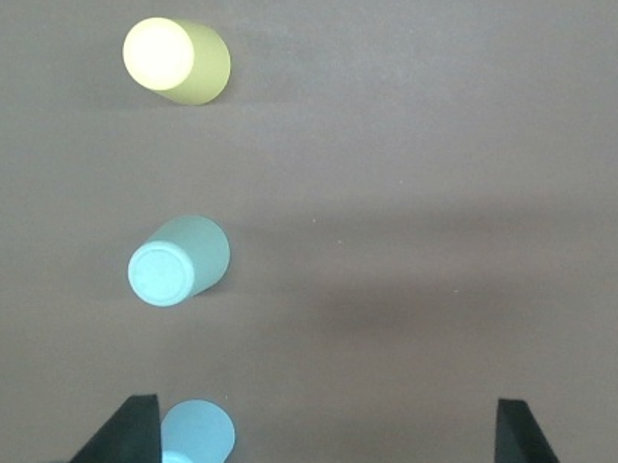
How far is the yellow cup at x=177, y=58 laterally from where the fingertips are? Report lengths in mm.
140 mm to the left

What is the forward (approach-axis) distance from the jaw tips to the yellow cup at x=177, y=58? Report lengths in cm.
about 30.4 cm

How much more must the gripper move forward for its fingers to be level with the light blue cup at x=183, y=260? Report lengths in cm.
about 31.0 cm

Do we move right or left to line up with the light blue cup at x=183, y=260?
left

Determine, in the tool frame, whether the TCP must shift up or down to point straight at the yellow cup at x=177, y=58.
up

